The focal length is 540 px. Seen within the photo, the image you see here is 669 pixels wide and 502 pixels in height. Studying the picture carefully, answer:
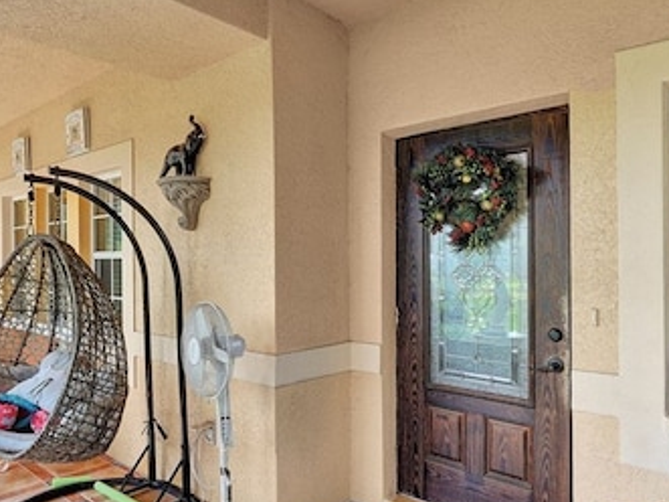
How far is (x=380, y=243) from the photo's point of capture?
10.1ft

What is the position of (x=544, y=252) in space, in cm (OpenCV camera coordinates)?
(101, 1, 269)

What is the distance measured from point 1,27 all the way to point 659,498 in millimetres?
3584

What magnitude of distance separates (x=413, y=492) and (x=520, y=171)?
6.20 ft

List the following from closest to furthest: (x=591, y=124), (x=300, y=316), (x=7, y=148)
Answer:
(x=591, y=124)
(x=300, y=316)
(x=7, y=148)

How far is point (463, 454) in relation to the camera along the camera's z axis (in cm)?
294

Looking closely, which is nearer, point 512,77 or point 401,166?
point 512,77

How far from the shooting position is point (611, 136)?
236 centimetres

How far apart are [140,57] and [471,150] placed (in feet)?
6.06

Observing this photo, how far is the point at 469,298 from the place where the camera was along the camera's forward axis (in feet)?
9.71

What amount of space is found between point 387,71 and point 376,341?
1.51 m

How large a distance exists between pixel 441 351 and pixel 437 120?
1.25 meters

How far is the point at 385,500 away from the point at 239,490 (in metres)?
0.83

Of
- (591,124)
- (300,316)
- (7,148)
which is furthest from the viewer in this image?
(7,148)

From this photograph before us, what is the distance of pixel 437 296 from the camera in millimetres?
3093

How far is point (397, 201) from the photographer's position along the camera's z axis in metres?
3.21

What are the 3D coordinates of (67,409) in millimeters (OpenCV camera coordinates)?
(-1356, 807, 2654)

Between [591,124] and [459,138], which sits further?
[459,138]

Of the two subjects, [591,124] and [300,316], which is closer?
[591,124]

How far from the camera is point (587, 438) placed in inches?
93.9

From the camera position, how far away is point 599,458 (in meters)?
2.35

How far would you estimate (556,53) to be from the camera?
8.25 feet

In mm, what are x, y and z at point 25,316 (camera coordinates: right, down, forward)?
(-2309, 494, 3919)
